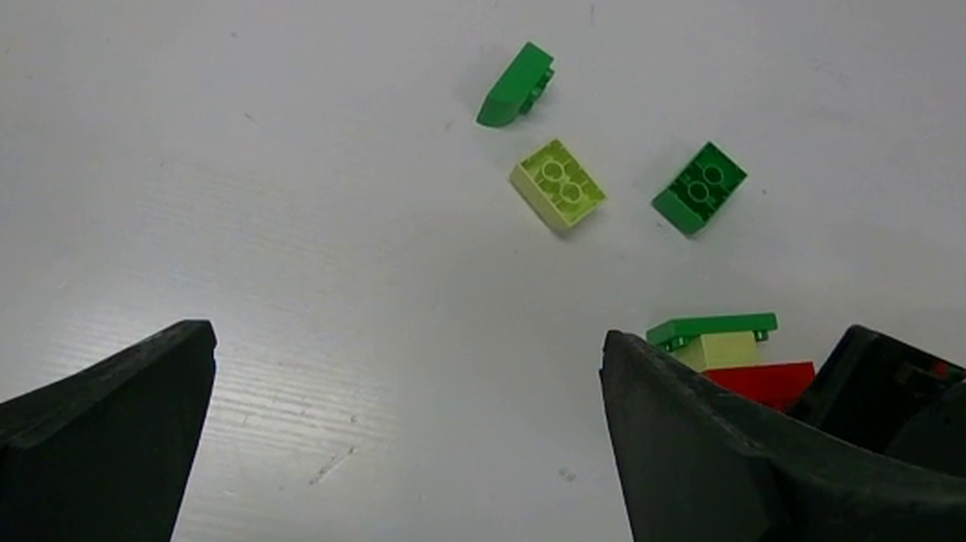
> Swiping the pale yellow-green lego at (552, 183) toward the gripper: left or right, from the camera's view?
left
> After turning the picture upside down, would the pale yellow-green lego at (552, 183) end up nearer the top edge than the red lego at (771, 385)?
no
> In a selfie-style mirrored version of this photo, is the red lego at (771, 385) on the left side?
yes
> With 12 o'clock as straight ahead, which is closer to the direction of the red lego at (771, 385) for a viewer at the camera looking where it looks: 9 o'clock or 3 o'clock?
3 o'clock
> On which side of the pale yellow-green lego at (552, 183), right or left as the camera sees it, should a brace go so it doesn't tip when the gripper pulls it sideways?
left
